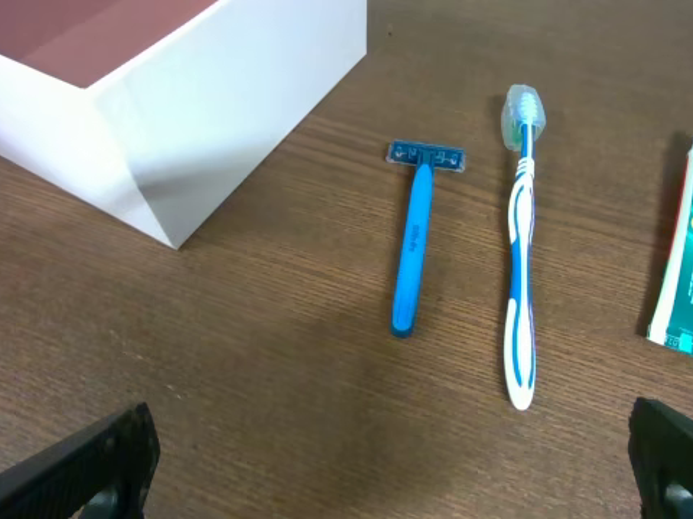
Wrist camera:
Which side should I shove the toothpaste tube from, right or left, so it slides out of the frame across the more distant side edge?
[A] right [B] left
A
In the camera view, is neither 'the gripper is left of the toothpaste tube' nor 'the toothpaste tube is right of the gripper' false?
[A] no [B] yes
B
